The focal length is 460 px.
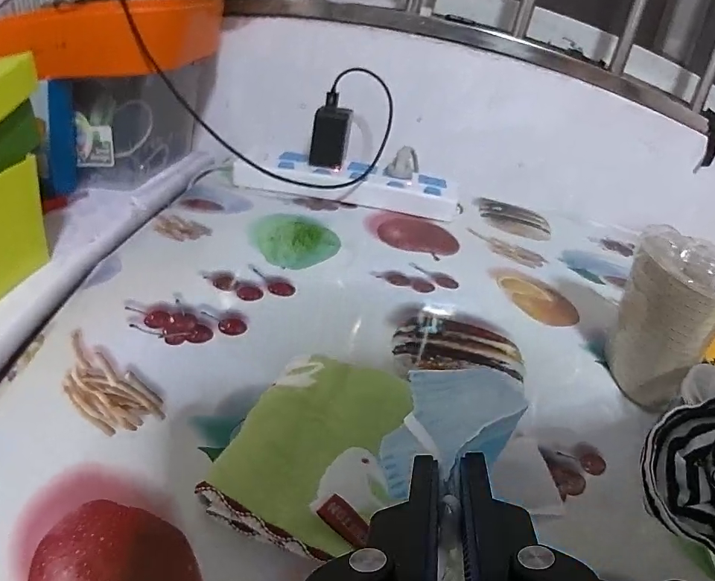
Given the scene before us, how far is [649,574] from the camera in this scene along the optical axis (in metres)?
0.170

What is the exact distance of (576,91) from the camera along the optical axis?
0.517 metres

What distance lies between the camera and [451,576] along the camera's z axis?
97 millimetres

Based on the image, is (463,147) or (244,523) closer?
(244,523)

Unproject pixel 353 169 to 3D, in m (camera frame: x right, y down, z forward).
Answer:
(-0.008, -0.142, 0.528)

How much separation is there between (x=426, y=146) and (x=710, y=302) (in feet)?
1.414

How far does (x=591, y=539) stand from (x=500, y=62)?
541mm

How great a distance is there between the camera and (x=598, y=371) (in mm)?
312

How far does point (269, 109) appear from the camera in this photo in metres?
0.590

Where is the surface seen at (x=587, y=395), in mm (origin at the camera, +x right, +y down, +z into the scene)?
(160, 72, 287)

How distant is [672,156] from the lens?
1.724 ft

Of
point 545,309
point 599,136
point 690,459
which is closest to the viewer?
point 690,459

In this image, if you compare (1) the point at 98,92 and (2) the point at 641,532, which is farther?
(1) the point at 98,92

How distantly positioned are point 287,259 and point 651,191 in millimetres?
522

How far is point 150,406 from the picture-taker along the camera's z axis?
0.228 meters

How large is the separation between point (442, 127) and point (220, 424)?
48.0 centimetres

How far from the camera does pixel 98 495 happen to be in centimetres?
17.7

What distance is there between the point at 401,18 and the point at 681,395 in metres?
0.523

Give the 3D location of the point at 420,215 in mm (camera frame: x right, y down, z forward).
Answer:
(67, -83, 499)

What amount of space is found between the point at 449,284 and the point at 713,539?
11.47 inches

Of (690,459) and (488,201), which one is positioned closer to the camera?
(690,459)

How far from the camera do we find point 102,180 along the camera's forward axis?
1.577 feet

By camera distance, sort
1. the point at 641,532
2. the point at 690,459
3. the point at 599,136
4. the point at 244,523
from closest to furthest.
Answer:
1. the point at 690,459
2. the point at 244,523
3. the point at 641,532
4. the point at 599,136
